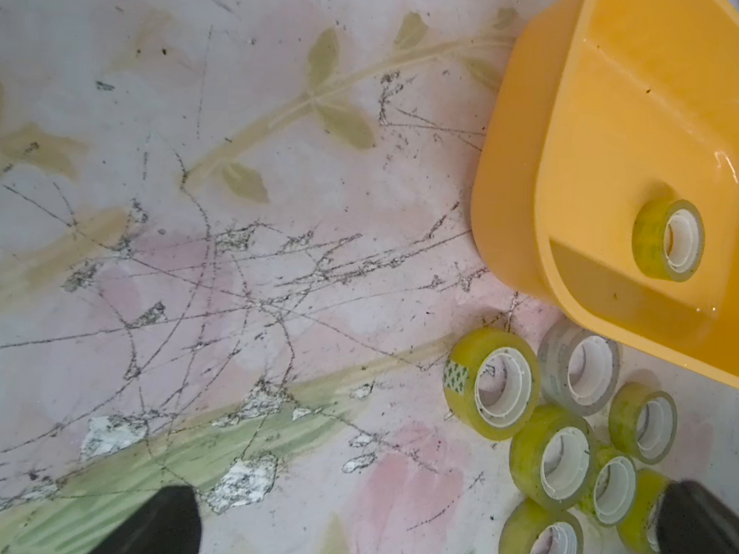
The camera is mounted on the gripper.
How far should the hand move laterally to line up with the yellowish roll near column 494, row 414? Tell me briefly.
=> Approximately 1.2 inches to the right.
How far to go forward till I'm level with the yellowish roll near column 494, row 414? Tell me briefly.
=> About 4.5 inches.
